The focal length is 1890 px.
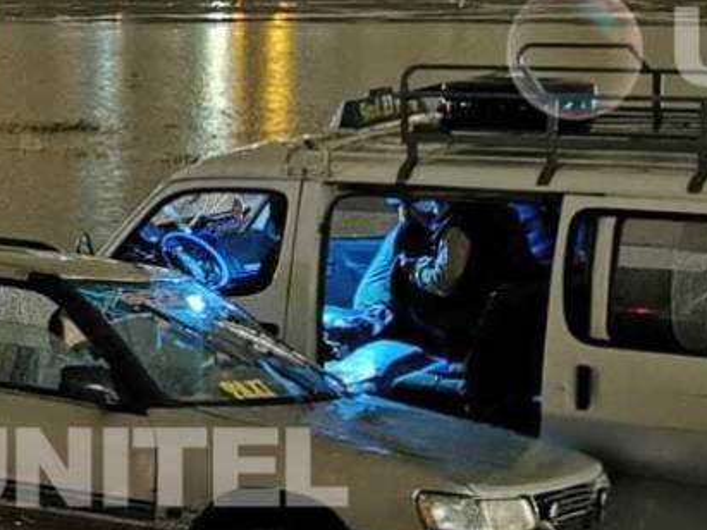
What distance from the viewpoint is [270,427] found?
8225mm

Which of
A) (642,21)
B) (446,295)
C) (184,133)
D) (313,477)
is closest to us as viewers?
(313,477)

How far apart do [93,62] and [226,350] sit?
97.0ft

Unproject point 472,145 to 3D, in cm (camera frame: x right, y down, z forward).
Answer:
(59, -61, 994)

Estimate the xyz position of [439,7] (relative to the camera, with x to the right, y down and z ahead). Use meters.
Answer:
(2.34, -7.22, 54.96)

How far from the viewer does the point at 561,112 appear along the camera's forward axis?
10.2 meters

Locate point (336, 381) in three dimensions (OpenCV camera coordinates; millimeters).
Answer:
(-83, 554, 9096)

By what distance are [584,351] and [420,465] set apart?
1499 mm

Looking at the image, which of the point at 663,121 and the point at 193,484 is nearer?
the point at 193,484

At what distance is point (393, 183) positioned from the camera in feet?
31.3

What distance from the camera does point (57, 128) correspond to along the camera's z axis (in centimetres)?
2569

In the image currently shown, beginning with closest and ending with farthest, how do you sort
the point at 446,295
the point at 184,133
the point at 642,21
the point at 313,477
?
the point at 313,477
the point at 446,295
the point at 184,133
the point at 642,21

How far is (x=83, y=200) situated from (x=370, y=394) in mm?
10340

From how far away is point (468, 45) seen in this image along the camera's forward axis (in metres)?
38.2

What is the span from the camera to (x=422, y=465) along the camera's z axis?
8.13 meters

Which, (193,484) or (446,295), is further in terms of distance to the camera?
(446,295)

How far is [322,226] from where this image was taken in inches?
386

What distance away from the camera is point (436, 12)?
51791mm

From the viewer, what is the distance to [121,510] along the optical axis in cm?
835

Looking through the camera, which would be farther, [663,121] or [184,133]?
[184,133]

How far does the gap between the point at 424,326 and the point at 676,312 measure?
1780mm

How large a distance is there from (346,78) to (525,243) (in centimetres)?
2213

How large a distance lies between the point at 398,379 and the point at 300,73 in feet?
77.8
